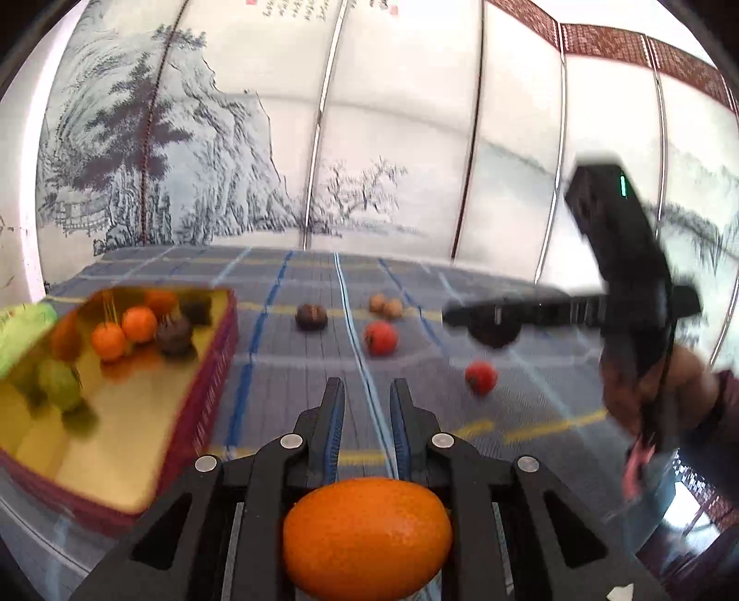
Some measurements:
Estimate, in the real 3D scene, the distance from the spot at (304, 317) to the spot at (386, 267). Answer in metres. Answer in JSON.
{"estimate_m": 0.338}
Do you think the spot at (522, 118) or the spot at (360, 289) is closer to the camera? Answer in JSON.
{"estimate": "spot at (360, 289)"}
Depth of the spot at (386, 267) from the viewer (metres)? Answer in JSON.
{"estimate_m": 0.608}
Please give distance of the spot at (417, 272) from the spot at (325, 354). Answer in metres. Answer in JSON.
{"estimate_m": 0.396}
The spot at (522, 118) and the spot at (360, 289): distance (metres)? Answer in JSON.
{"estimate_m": 0.984}
